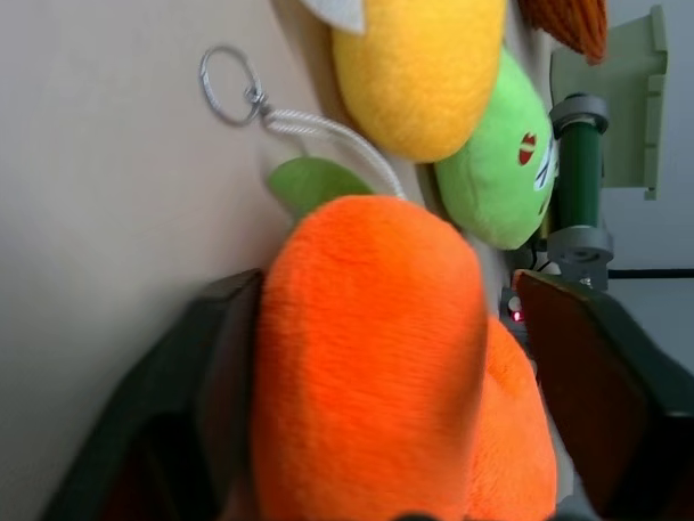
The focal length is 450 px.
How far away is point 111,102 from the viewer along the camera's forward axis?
0.259 ft

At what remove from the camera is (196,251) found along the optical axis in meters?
0.091

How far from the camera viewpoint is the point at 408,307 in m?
0.085

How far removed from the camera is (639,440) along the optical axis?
0.207ft

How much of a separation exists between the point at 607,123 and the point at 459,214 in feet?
0.584

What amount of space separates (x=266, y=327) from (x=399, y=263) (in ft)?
0.093

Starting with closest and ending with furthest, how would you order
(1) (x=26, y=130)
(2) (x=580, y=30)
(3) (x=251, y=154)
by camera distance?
(1) (x=26, y=130), (3) (x=251, y=154), (2) (x=580, y=30)

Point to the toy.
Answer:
(373, 368)

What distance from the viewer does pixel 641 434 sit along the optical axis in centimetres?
6.3

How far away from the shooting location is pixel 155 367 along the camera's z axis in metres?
0.067

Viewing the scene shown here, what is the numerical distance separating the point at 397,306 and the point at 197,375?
38 millimetres

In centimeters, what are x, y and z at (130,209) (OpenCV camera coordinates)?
(-3.9, -0.9, 8.1)

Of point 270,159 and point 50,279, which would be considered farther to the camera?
point 270,159

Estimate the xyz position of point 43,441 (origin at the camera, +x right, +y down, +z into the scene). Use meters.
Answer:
(-0.046, 0.027, 0.067)

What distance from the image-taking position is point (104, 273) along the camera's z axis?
7.6 cm

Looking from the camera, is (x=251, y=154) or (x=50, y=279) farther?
(x=251, y=154)

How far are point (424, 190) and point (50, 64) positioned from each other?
5.94 inches

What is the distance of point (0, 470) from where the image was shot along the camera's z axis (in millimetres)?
63
